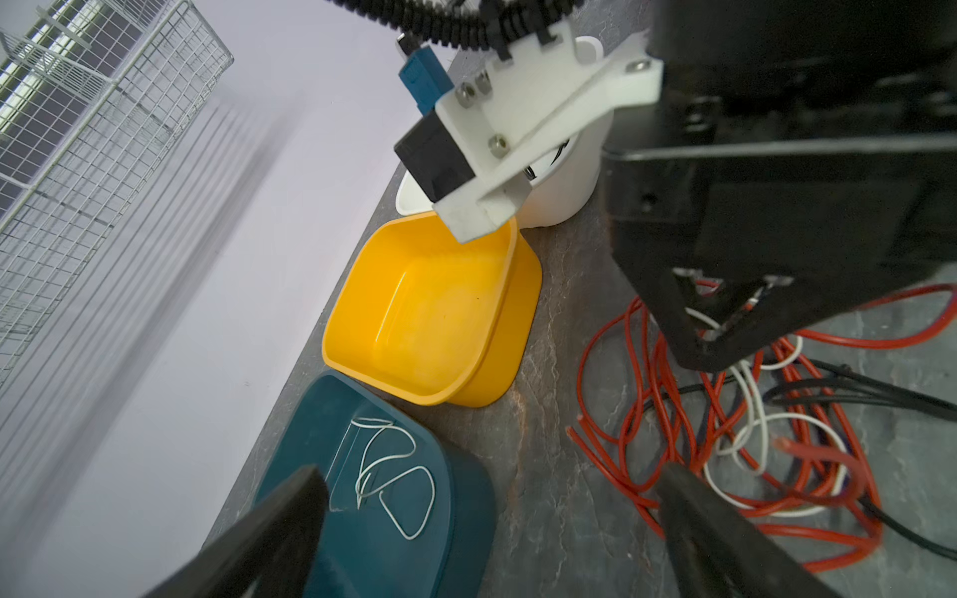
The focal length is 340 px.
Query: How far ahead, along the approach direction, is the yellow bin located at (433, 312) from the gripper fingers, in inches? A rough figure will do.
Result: Approx. 10 inches.
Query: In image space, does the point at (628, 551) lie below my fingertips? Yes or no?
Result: Yes.
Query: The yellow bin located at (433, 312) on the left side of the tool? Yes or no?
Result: Yes
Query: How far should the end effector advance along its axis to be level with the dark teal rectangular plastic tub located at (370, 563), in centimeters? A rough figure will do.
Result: About 10 centimeters along the axis.
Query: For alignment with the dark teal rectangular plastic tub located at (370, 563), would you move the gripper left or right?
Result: Easy: left.
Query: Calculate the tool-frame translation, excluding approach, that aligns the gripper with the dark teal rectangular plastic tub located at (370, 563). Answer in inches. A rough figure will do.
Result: Go 4 inches left and 9 inches down.
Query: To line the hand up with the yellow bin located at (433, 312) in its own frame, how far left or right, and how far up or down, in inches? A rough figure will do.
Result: It's 2 inches left and 4 inches down in the gripper's frame.
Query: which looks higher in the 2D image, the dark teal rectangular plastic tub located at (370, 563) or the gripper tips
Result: The gripper tips are higher in the 2D image.
